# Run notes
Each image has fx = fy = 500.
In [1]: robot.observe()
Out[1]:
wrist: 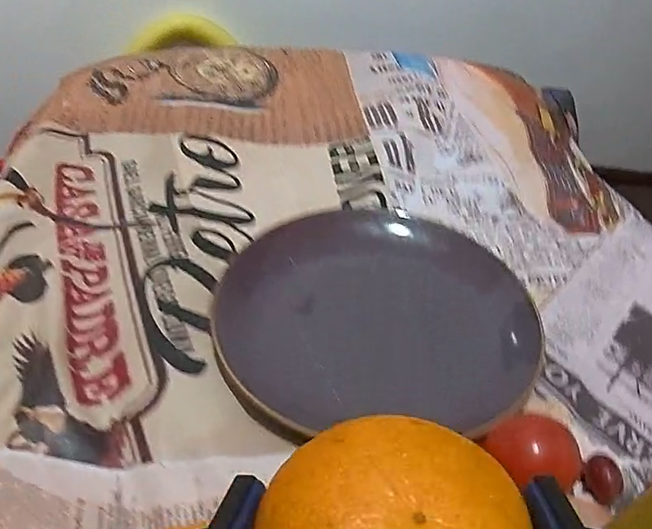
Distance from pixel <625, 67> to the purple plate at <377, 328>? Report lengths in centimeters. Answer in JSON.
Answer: {"result_cm": 175.3}
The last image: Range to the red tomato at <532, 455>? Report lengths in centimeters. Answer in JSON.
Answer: {"result_cm": 19.3}
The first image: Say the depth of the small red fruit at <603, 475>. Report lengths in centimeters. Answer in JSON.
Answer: {"result_cm": 21.3}
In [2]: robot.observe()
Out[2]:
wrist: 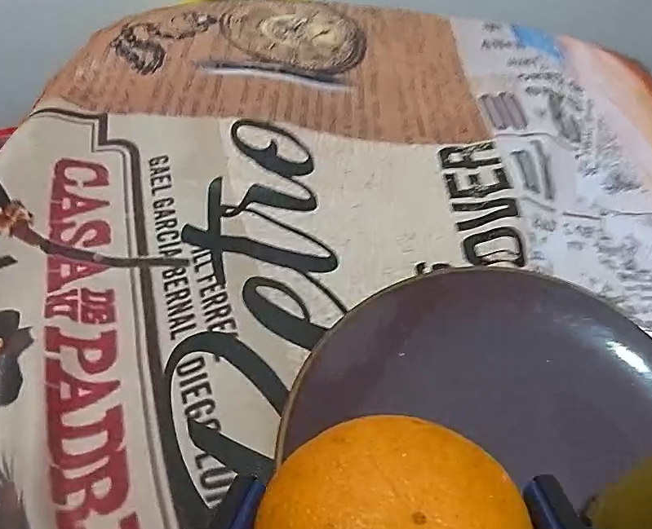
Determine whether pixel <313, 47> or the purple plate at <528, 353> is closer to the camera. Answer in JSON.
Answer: {"result": "purple plate at <528, 353>"}
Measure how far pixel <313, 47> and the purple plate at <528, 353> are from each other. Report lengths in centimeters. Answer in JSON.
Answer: {"result_cm": 32.2}
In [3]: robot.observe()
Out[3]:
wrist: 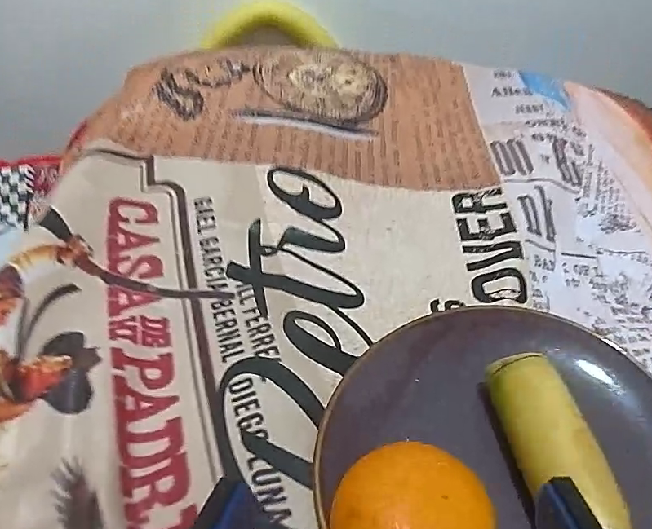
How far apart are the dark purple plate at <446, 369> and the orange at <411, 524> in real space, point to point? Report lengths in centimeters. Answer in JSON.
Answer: {"result_cm": 10.5}
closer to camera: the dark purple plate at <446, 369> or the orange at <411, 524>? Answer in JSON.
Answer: {"result": "orange"}
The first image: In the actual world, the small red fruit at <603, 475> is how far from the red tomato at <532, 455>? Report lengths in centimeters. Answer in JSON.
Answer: {"result_cm": 6.2}
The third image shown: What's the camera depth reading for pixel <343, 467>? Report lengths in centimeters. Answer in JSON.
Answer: {"result_cm": 20.1}
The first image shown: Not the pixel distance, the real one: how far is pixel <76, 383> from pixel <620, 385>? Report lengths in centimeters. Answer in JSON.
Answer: {"result_cm": 33.5}
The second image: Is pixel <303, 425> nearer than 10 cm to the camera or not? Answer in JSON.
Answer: {"result": false}
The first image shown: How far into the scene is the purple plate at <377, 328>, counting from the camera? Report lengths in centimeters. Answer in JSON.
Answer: {"result_cm": 29.2}
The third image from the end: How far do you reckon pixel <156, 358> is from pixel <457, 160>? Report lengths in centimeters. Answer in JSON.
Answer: {"result_cm": 34.6}
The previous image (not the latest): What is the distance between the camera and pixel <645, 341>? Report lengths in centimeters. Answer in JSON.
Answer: {"result_cm": 20.1}
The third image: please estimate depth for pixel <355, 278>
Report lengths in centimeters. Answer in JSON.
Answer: {"result_cm": 31.9}
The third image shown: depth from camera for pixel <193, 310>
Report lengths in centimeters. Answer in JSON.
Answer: {"result_cm": 29.2}
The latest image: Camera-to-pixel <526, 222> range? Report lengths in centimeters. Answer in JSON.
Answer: {"result_cm": 34.3}
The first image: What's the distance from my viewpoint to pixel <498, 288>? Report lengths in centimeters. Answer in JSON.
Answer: {"result_cm": 31.4}
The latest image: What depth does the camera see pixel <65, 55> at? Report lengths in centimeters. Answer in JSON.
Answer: {"result_cm": 108.4}
